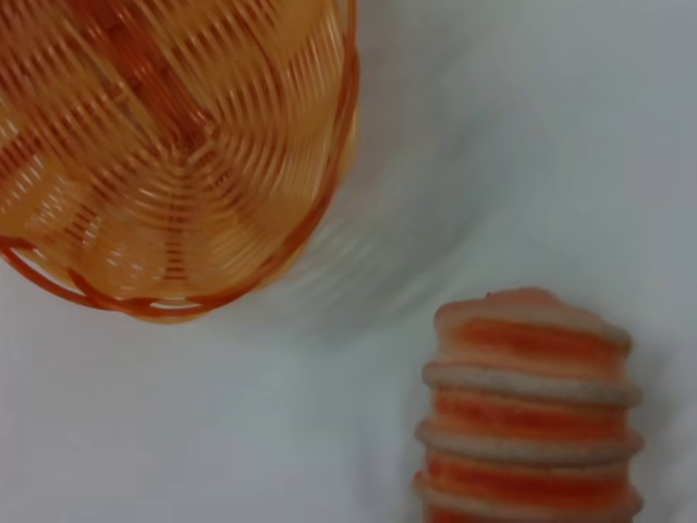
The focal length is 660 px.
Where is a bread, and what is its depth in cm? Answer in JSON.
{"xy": [529, 418], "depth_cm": 16.4}
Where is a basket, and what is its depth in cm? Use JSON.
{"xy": [163, 153], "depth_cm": 19.6}
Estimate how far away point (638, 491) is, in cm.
19.3
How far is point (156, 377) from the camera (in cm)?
20.7
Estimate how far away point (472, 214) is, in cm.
20.5
